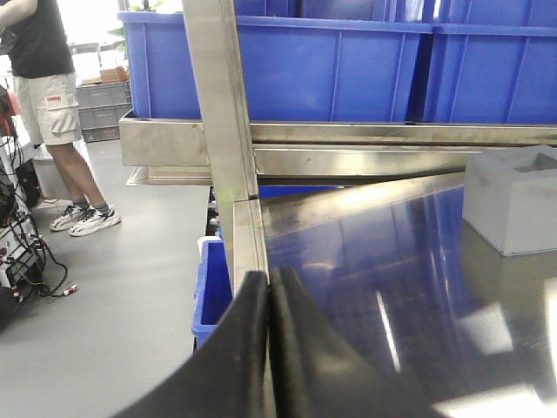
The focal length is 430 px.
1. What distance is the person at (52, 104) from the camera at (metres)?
2.151 m.
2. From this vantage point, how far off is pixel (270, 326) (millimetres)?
103 mm.
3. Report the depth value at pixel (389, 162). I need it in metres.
0.655 m.
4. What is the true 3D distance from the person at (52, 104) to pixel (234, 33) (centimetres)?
190.9 cm.
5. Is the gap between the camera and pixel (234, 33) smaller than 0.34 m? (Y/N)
N.
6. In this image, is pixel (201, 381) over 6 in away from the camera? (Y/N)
N.
